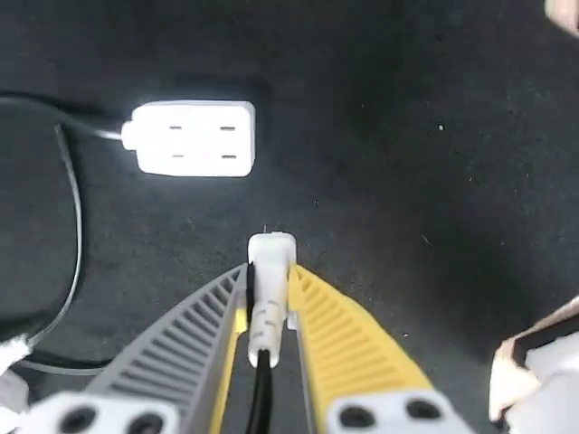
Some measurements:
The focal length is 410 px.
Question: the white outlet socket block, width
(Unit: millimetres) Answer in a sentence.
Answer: To fit around the white outlet socket block, the fingers should spread 31 mm.

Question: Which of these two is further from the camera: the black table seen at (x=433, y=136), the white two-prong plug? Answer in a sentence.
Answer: Of the black table and the white two-prong plug, the one farther from the camera is the black table.

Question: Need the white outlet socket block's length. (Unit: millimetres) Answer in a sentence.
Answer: Taking its longest dimension, the white outlet socket block measures about 59 mm.

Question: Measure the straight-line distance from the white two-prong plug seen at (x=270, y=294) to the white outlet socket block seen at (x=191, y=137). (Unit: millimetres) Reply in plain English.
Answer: Straight-line distance, the white two-prong plug to the white outlet socket block: 81 mm.

